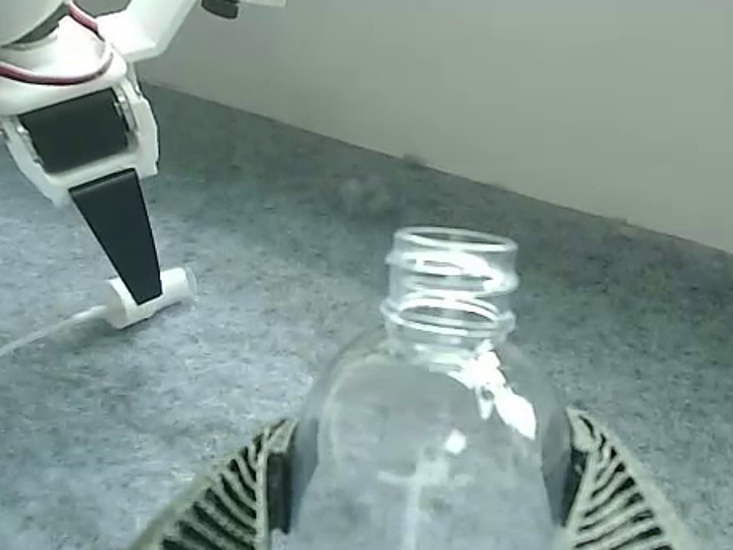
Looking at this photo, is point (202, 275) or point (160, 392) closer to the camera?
point (160, 392)

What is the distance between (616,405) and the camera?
12.38 inches

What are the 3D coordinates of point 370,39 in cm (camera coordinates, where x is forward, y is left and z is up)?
(51.0, -0.3, 16.4)

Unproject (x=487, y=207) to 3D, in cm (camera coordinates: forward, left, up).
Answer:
(47.6, -8.0, 4.5)

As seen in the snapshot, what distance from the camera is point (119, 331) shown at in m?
0.342

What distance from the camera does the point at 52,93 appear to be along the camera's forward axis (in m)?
0.251

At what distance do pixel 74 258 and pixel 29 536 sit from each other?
0.591 ft

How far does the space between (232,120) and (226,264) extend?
214 mm

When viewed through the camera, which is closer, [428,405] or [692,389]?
[428,405]

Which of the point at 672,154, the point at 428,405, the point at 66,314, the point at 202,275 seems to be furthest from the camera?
the point at 672,154

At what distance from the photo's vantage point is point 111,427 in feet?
0.956

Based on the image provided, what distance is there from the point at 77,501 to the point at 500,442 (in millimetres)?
203

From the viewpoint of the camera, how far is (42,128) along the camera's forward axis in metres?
0.256

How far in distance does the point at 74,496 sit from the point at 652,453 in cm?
22.2

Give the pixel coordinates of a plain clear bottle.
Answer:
(424, 534)

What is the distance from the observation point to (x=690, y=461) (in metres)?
0.288

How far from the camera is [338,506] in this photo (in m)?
0.109

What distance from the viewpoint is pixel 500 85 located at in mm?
474
